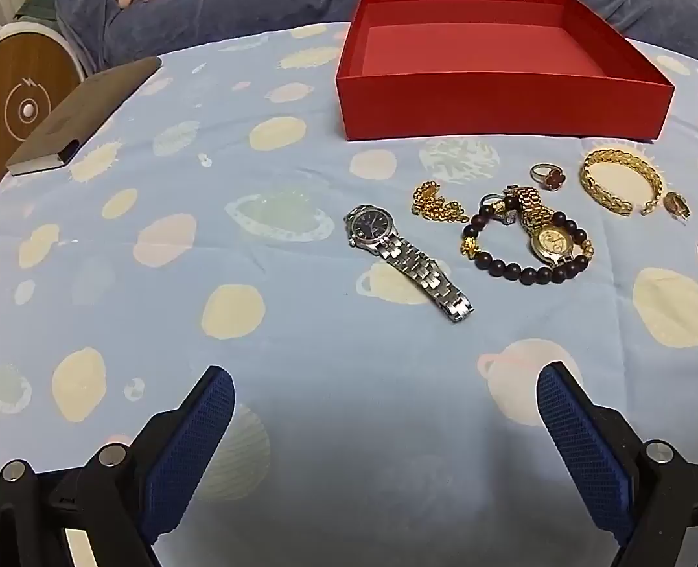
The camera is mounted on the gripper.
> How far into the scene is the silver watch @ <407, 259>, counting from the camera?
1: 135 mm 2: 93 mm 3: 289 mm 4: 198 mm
4
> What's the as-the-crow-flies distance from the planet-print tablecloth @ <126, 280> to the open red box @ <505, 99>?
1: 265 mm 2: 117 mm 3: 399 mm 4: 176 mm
1
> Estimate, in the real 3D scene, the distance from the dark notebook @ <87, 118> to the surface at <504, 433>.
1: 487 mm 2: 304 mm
1
